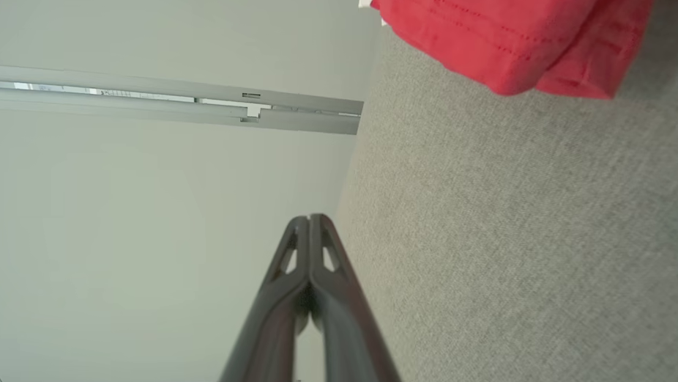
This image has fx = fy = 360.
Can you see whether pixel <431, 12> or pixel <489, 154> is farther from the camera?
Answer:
pixel <489, 154>
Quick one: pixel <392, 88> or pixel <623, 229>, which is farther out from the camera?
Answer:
pixel <392, 88>
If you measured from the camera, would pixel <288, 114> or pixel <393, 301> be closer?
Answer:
pixel <393, 301>
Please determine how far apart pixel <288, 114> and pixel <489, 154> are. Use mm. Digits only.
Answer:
575
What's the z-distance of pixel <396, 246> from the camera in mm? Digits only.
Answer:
283
